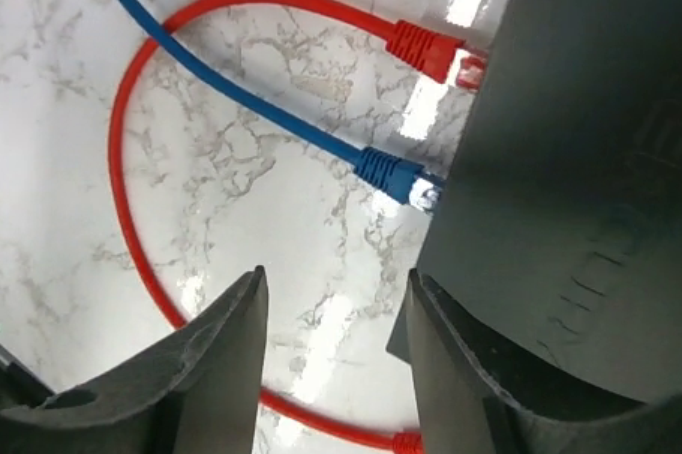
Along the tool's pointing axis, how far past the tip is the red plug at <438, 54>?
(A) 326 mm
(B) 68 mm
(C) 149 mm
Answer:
B
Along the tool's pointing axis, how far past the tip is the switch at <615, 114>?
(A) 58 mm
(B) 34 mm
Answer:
B
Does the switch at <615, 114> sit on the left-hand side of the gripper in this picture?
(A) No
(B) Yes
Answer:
A
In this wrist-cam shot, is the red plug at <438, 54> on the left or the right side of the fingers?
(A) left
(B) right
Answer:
B
